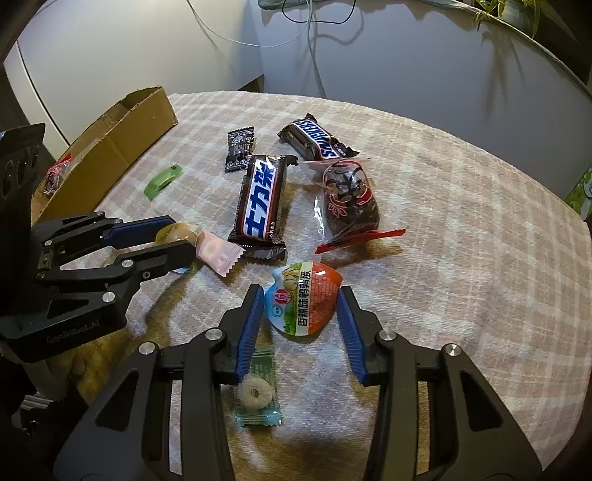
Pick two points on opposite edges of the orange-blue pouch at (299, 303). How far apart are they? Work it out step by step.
Real size ≈ 4.2 cm
Endpoints: (292, 336), (310, 261)
Apparent size = √((310 - 292)² + (336 - 261)²) = 77 px
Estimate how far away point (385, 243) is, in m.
0.142
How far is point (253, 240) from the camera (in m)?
0.141
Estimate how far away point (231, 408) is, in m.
0.097
